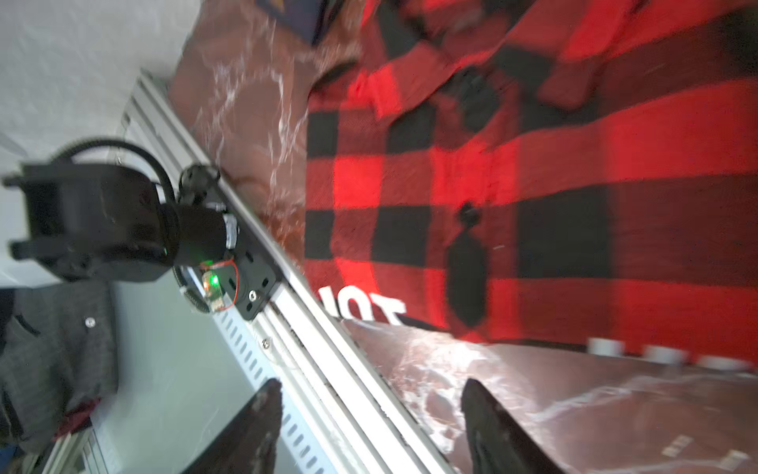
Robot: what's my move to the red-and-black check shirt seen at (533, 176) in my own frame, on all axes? 3.4 inches right, 2.0 inches up and 3.0 inches forward
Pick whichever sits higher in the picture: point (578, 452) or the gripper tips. the gripper tips
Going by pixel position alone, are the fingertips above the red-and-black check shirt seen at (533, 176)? no
